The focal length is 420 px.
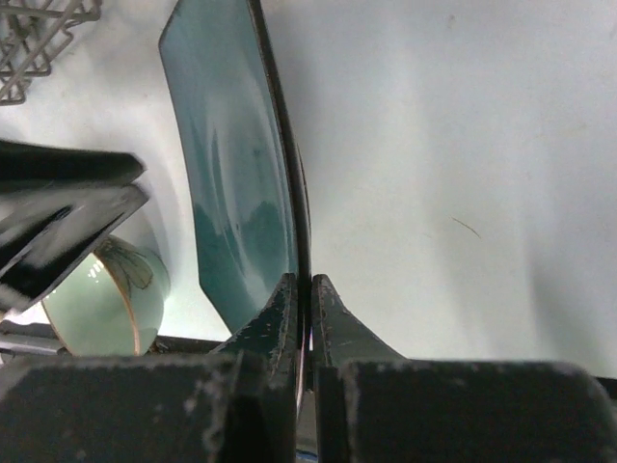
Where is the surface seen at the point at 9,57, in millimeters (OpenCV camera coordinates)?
(-257, -149, 351)

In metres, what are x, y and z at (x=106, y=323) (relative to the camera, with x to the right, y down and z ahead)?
(-0.170, 0.078, 0.348)

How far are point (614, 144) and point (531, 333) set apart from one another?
9.5 cm

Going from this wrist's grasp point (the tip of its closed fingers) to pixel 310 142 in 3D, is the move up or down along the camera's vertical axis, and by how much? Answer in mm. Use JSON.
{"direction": "up", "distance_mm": 68}

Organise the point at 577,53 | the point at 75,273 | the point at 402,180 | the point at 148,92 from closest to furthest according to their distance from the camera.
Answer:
the point at 577,53 < the point at 402,180 < the point at 148,92 < the point at 75,273

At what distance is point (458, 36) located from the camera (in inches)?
7.08

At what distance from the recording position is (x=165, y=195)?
312 mm

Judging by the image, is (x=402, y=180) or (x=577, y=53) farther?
(x=402, y=180)

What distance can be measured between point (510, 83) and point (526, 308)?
0.10 metres

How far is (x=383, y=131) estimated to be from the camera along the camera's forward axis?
0.692 ft

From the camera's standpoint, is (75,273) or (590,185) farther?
(75,273)

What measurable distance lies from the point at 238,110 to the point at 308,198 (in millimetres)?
78

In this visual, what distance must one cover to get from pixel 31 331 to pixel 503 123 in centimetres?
59.1

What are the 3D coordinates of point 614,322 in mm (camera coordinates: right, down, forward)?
(136, 41, 183)

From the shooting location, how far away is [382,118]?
0.21 metres

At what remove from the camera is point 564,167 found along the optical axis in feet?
0.57

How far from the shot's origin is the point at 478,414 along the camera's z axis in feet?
0.10

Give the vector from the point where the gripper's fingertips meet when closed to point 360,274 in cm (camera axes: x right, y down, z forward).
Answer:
(3.1, 0.7, 9.5)

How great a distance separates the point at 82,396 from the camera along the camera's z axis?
0.106 ft

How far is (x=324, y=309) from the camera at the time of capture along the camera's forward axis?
10.5 cm

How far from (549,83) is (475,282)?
0.317 ft

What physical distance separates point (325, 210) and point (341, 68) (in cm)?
7.8

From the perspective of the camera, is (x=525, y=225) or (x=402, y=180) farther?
(x=402, y=180)

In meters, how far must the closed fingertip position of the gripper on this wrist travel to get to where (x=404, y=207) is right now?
0.09

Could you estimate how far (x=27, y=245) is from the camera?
202 mm

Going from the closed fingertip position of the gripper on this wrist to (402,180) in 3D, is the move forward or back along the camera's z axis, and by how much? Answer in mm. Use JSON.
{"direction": "forward", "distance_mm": 64}

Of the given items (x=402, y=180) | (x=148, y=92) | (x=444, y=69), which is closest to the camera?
(x=444, y=69)
